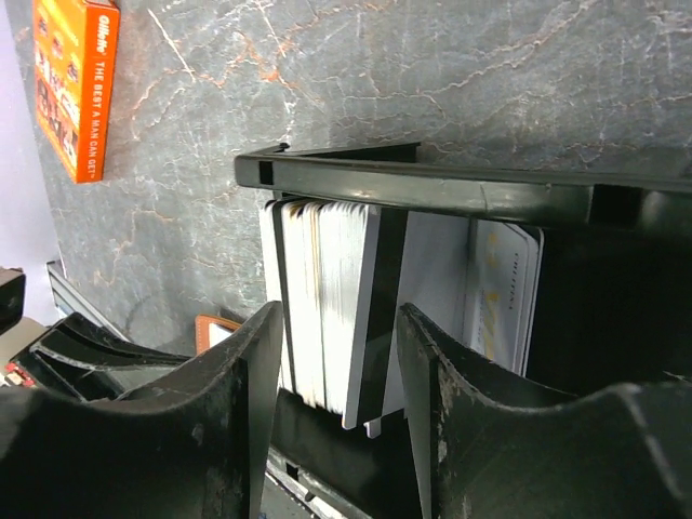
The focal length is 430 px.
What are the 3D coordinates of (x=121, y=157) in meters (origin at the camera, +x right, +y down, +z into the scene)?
(-0.200, -0.093, 0.378)

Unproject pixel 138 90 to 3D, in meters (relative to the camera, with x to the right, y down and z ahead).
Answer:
(-0.159, -0.133, 0.326)

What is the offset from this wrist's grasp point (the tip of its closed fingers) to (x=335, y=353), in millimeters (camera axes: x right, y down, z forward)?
(-1, 16, 7)

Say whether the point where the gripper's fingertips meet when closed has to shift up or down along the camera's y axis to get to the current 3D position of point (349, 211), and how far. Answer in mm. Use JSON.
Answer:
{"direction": "up", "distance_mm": 33}

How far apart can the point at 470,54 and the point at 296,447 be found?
0.533 ft

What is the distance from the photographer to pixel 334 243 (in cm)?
13.9

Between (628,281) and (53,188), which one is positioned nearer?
(628,281)

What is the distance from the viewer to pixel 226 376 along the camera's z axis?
8.3 cm

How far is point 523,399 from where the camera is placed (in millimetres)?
66

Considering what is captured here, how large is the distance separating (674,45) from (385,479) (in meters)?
0.160

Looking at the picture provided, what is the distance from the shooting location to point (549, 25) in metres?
0.135

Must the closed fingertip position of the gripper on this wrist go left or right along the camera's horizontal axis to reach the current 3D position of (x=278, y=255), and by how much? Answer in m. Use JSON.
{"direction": "left", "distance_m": 0.023}

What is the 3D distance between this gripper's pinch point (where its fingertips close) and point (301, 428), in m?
0.059

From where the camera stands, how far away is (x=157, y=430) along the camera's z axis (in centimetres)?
4.9

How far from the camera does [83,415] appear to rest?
0.132ft

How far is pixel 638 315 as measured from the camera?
13.8 centimetres

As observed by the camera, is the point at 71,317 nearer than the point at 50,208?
Yes

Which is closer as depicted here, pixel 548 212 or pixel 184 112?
pixel 548 212

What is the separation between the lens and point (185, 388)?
0.251 ft

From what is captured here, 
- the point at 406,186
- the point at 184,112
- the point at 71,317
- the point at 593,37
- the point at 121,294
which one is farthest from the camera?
the point at 121,294

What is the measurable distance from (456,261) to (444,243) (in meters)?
0.010

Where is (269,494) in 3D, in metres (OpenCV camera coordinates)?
(-0.062, 0.195, 0.352)

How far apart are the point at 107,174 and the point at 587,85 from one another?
16.39 inches

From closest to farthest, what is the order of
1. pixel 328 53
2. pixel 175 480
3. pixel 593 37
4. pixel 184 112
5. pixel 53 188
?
pixel 175 480
pixel 593 37
pixel 328 53
pixel 184 112
pixel 53 188

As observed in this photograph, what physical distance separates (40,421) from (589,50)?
0.524 ft

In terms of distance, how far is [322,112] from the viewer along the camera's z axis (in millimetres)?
209

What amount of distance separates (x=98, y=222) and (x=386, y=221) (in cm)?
43.8
